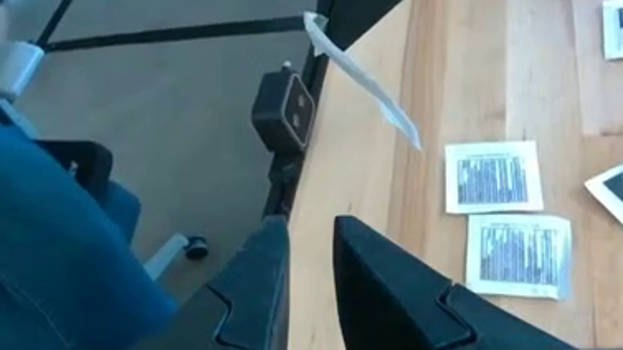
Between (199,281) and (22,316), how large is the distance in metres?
0.74

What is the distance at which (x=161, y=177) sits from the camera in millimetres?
1543

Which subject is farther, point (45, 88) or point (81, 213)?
point (45, 88)

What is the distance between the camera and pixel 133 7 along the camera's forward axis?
6.858ft

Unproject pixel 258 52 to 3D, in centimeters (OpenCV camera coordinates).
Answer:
(-17.3, -39.9, 172.1)

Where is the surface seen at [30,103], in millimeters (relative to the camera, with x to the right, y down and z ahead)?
(-1063, -272, 1944)

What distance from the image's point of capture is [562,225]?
1.078 ft

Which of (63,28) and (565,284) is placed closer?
(565,284)

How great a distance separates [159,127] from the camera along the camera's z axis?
166.2 centimetres

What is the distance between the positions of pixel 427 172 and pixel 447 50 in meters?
0.11

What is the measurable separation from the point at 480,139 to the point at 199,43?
5.263 feet

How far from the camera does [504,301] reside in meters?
0.32

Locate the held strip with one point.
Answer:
(364, 83)

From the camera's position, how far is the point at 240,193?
1432 millimetres

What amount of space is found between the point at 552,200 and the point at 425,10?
20.3 centimetres

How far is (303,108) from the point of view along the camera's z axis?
15.73 inches

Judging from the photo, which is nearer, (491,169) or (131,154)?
(491,169)

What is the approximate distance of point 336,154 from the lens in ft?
1.32
